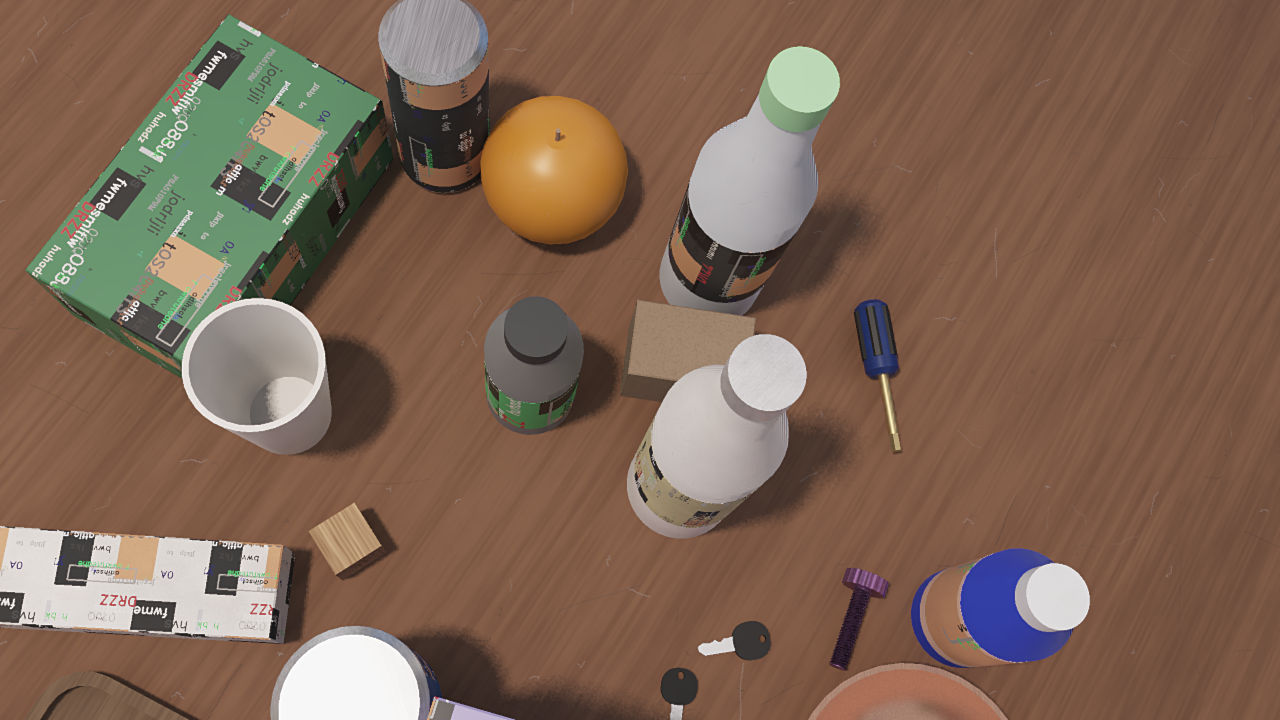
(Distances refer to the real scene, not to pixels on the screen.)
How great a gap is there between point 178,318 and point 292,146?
107mm

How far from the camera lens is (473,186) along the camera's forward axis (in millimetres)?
709

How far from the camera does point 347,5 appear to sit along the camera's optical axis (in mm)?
733

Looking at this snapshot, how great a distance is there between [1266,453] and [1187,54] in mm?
268

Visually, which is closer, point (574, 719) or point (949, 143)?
point (574, 719)

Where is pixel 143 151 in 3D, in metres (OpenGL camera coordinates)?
(-0.255, 0.107, -0.616)

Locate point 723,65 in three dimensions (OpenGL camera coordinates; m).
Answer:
(0.052, 0.184, -0.751)

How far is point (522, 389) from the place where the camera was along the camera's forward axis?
58.8 centimetres

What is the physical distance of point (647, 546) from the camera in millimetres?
660

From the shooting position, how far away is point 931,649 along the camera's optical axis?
651 millimetres

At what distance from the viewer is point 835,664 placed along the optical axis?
2.091ft

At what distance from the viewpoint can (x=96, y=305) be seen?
591 millimetres

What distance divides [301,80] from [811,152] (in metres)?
0.278

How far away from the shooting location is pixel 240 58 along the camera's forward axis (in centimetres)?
63.7

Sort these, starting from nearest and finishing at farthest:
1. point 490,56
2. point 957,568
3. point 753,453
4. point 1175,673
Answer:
1. point 753,453
2. point 957,568
3. point 1175,673
4. point 490,56

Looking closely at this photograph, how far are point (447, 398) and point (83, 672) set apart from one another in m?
0.228

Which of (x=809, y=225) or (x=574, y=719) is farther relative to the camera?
(x=809, y=225)

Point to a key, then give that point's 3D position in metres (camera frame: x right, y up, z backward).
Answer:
[741,642], at (0.055, -0.152, -0.648)
